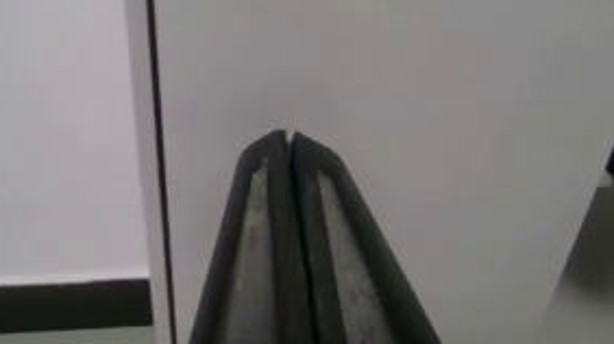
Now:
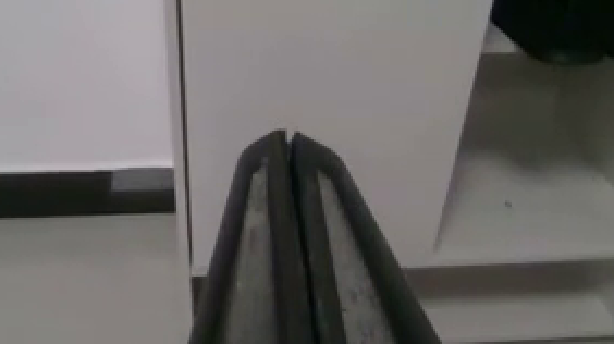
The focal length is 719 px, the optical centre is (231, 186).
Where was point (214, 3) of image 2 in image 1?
[198, 171]
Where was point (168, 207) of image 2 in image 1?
[145, 319]
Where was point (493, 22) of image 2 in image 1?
hidden
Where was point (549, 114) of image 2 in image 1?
out of view
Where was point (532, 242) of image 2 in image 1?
out of view
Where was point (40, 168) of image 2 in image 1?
out of view
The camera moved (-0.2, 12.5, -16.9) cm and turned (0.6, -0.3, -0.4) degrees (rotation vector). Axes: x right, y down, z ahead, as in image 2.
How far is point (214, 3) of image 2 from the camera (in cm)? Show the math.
Match in image 1: (198, 171)
Lens distortion: small
Corrected for the turn = (198, 171) rotated by (-0.6, 0.3, 0.4) degrees = (202, 178)
Shift in y = 178 − 3 = 175 px
Pixels from centre = 178 − 186 = -8 px
Depth = (focal length × move down − pixels from centre × move ahead) / shift = (719 × 12.5 − (-8) × (-16.9)) / 175 = (8987.5 − 135.2) / 175 = 8852.3 / 175 = 50.6 cm
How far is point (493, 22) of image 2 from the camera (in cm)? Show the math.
Match in image 1: hidden, so can't triangulate
Estimated depth ≈ 66.8 cm
